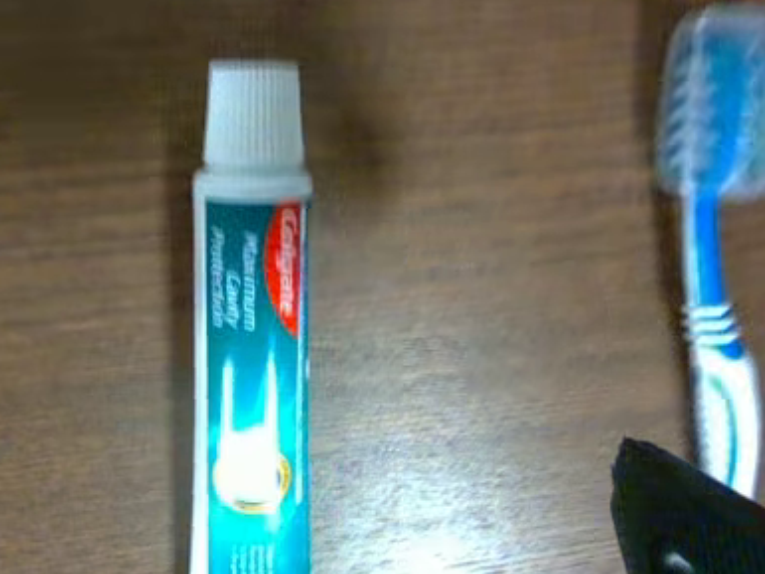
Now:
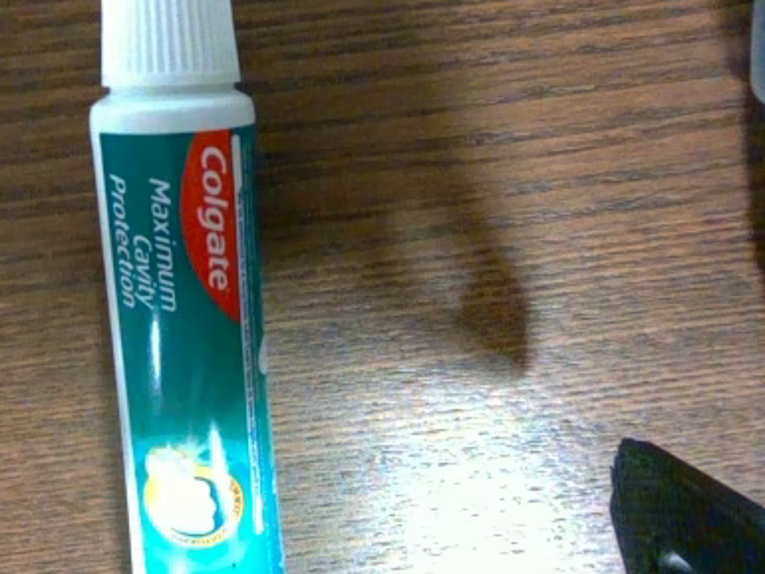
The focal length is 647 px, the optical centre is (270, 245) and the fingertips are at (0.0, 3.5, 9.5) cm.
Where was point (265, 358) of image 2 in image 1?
[307, 369]
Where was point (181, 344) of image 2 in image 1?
[255, 355]
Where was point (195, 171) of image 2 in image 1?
[276, 229]
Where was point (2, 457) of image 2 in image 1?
[86, 447]
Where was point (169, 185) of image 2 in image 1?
[257, 239]
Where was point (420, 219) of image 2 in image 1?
[421, 265]
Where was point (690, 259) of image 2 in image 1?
[614, 299]
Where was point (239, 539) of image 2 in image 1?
[284, 508]
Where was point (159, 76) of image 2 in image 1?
[252, 161]
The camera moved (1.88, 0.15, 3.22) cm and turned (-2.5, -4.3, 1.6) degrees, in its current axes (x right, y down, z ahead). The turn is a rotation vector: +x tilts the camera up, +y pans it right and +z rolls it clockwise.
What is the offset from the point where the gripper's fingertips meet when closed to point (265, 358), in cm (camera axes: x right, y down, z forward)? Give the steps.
In image 1: (307, 369)
Lens distortion: small
Without the rotation = (307, 369) rotated by (2.5, 4.3, -1.6) degrees = (359, 339)
Disparity in x = 359 - 265 = 94 px
Pixels from centre = 359 - 270 = 89 px
Depth = (focal length * move right - pixels from centre * move ahead) / disparity = (647 * 1.88 - 89 * 3.22) / 94 = (1216.36 - 286.58) / 94 = 929.78 / 94 = 9.9 cm
Right of the camera = (x - centre x) * depth / focal length = (265 - 270) * 9.9 / 647 = -0.1 cm
Down from the camera = (y - centre y) * depth / focal length = (358 - 245) * 9.9 / 647 = 1.7 cm
From the fingertips = (right, down, depth) - fingertips = (-0.1, 1.7, 9.9) - (0.0, 3.5, 9.5) = (-0.1, -1.8, 0.4) cm
Would the fingertips close on that exact spot? maybe
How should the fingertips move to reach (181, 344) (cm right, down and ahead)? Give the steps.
In image 1: (255, 355)
Lens distortion: small
Without the rotation = (255, 355) rotated by (2.5, 4.3, -1.6) degrees = (306, 326)
Disparity in x = 306 - 181 = 125 px
Pixels from centre = 306 - 270 = 36 px
Depth = (focal length * move right - pixels from centre * move ahead) / disparity = (647 * 1.88 - 36 * 3.22) / 125 = (1216.36 - 115.92) / 125 = 1100.44 / 125 = 8.8 cm
Right of the camera = (x - centre x) * depth / focal length = (181 - 270) * 8.8 / 647 = -1.2 cm
Down from the camera = (y - centre y) * depth / focal length = (344 - 245) * 8.8 / 647 = 1.3 cm
From the fingertips = (right, down, depth) - fingertips = (-1.2, 1.3, 8.8) - (0.0, 3.5, 9.5) = (-1.2, -2.2, -0.7) cm
Would the fingertips close on that exact spot? no
